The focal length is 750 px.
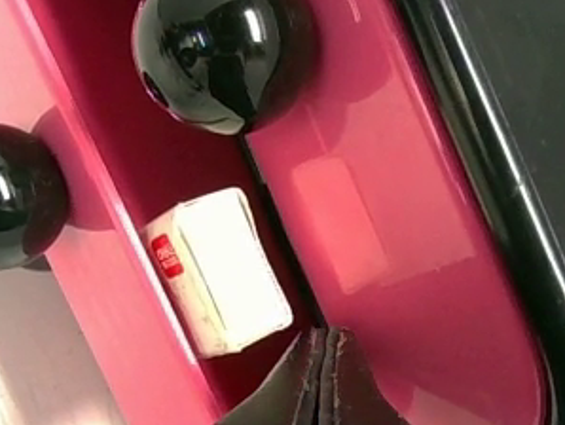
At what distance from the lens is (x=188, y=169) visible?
0.159 meters

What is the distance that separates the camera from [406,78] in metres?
0.117

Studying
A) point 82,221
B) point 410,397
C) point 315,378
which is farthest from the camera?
point 82,221

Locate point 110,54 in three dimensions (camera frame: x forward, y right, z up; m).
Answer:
(0.162, -0.035, 0.033)

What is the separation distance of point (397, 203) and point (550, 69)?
0.034m

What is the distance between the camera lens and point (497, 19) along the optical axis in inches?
4.59

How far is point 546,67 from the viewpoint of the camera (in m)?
0.120

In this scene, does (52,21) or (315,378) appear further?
(52,21)

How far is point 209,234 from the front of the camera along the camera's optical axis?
14.6 cm

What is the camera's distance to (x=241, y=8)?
0.390ft

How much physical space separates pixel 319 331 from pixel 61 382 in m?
0.135

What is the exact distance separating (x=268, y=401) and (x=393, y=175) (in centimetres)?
4.4

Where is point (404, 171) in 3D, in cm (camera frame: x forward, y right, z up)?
(12.2, 2.0, 0.7)

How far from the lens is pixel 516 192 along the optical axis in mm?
110

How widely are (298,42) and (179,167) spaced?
47 millimetres

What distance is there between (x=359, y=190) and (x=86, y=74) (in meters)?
0.063

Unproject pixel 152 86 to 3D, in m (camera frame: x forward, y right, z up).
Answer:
(0.127, -0.021, 0.021)

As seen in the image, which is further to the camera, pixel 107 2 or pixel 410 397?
pixel 107 2

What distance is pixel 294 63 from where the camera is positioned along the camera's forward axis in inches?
4.85

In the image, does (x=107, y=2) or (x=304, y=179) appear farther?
(x=107, y=2)

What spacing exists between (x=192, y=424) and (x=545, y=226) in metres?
0.086

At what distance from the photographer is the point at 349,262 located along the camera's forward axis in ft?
0.458

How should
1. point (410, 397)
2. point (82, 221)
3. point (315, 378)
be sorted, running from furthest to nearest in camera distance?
point (82, 221), point (410, 397), point (315, 378)
